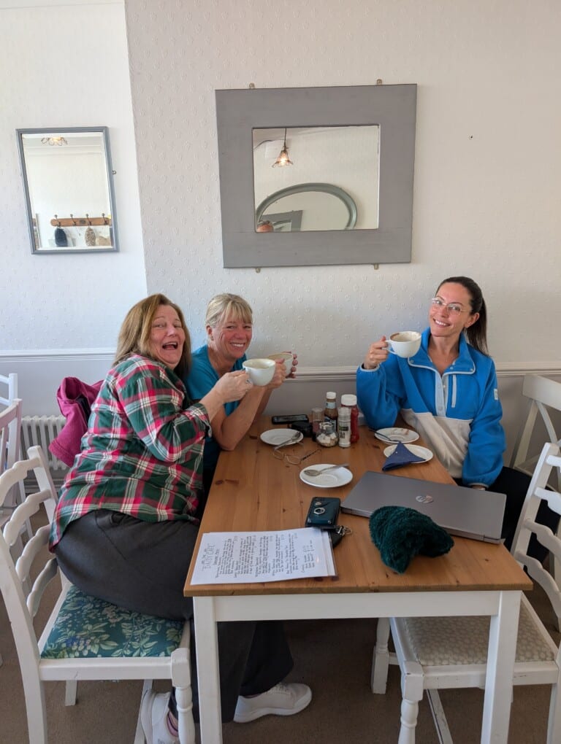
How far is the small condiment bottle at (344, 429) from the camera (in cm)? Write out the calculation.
Edge pixels: (344, 406), (344, 448)
Real size across the view ≈ 15.0 cm
Apparent size = 448 - 406 = 42 px
Focal length ≈ 520 px
Distance = focal length * real size / apparent size = 520 * 15.0 / 42 = 185.7 cm
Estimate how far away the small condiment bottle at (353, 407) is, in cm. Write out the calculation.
Edge pixels: (347, 393), (356, 442)
Real size across the view ≈ 18.3 cm
Apparent size = sqrt((356 - 347)^2 + (442 - 393)^2) = 50 px
Distance = focal length * real size / apparent size = 520 * 18.3 / 50 = 190.3 cm
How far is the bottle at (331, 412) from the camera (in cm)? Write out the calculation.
Edge pixels: (336, 393), (336, 429)
Real size across the view ≈ 13.5 cm
Apparent size = 429 - 393 = 36 px
Distance = focal length * real size / apparent size = 520 * 13.5 / 36 = 195.0 cm
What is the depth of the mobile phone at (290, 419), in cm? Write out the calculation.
Edge pixels: (271, 421), (308, 418)
Real size across the view ≈ 15.6 cm
Apparent size = sqrt((308 - 271)^2 + (421 - 418)^2) = 37 px
Distance = focal length * real size / apparent size = 520 * 15.6 / 37 = 219.2 cm
